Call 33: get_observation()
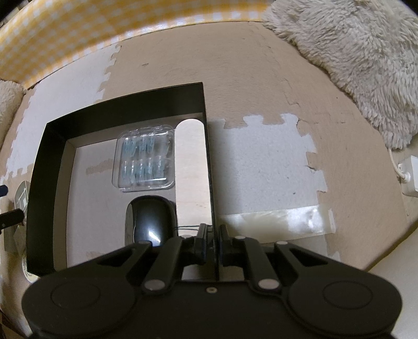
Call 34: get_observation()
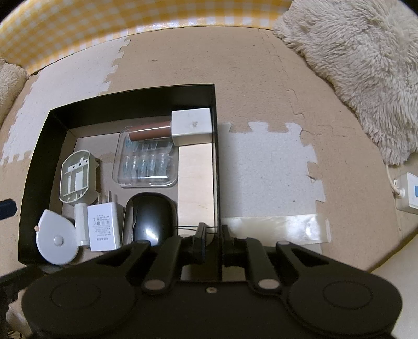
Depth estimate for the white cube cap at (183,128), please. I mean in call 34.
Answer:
Estimated at 18.1 cm.
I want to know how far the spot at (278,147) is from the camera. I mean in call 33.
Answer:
20.9 cm or so.
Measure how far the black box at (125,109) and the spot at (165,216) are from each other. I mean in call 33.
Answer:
About 11.9 cm apart.
